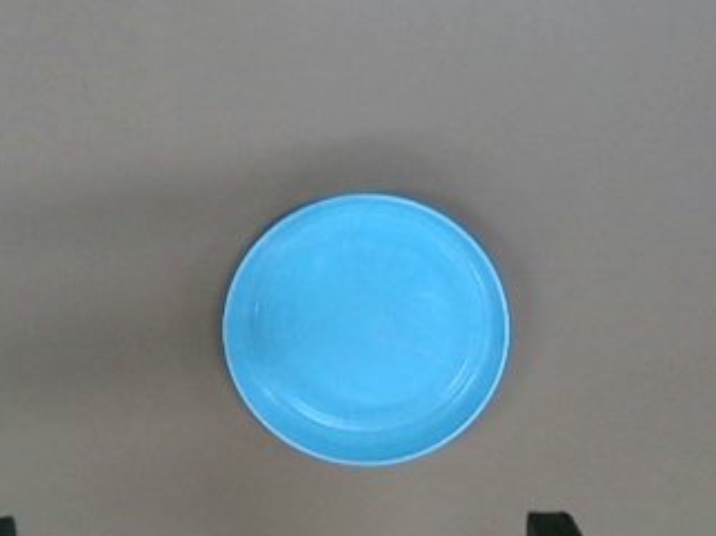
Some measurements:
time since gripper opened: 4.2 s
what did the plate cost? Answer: can't tell from the photo
what is distance of the blue plate @ 363,328 to the camera
Tell me briefly. Answer: Estimated at 62.1 cm.
Give me the range from the camera to the surface at 677,425. Tell me briefly. Answer: That's 64.4 cm.
What's the distance from my viewpoint to the surface at 483,243? Tell me briefly. Answer: Looks like 60.8 cm.
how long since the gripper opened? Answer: The gripper opened 4.2 s ago.
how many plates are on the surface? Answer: just one
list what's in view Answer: blue plate, grey-brown surface, two black gripper tips
